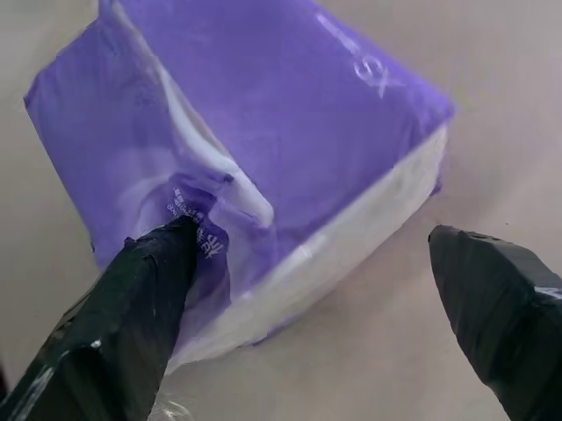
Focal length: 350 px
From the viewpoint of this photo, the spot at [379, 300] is 11 centimetres away.
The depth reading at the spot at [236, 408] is 11 centimetres.
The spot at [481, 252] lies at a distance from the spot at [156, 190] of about 8 centimetres.
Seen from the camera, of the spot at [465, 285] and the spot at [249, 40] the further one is the spot at [249, 40].
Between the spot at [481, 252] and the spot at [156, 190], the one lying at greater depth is the spot at [156, 190].
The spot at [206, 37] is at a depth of 11 centimetres.
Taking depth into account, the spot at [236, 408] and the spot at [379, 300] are 6 centimetres apart.
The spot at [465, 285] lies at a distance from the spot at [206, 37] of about 10 centimetres.
